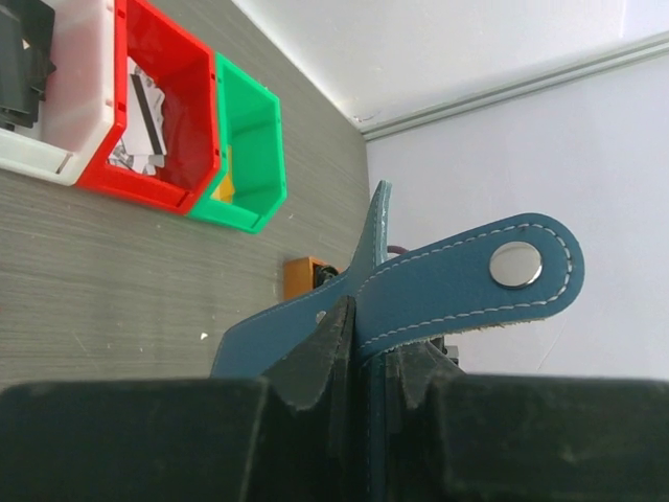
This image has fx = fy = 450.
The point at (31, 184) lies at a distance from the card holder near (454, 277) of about 41.3 cm.
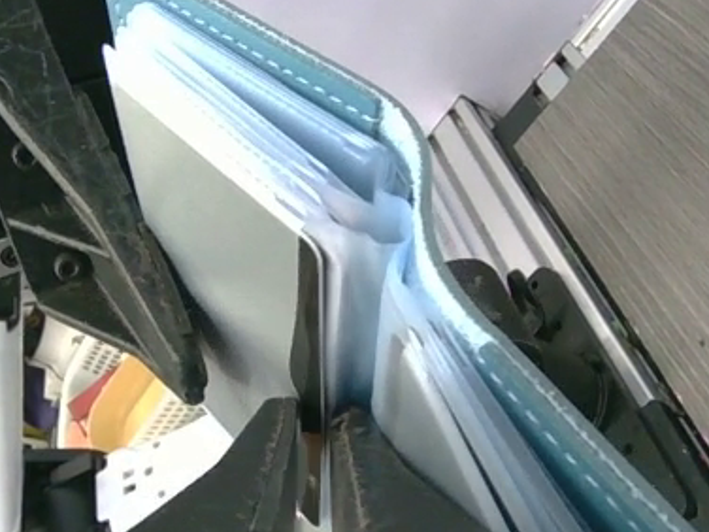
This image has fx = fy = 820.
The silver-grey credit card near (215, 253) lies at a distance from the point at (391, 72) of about 56.8 cm.
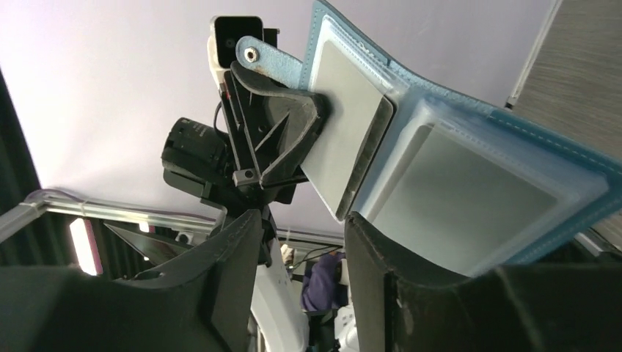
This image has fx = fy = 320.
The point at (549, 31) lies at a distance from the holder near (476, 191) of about 47.1 cm.
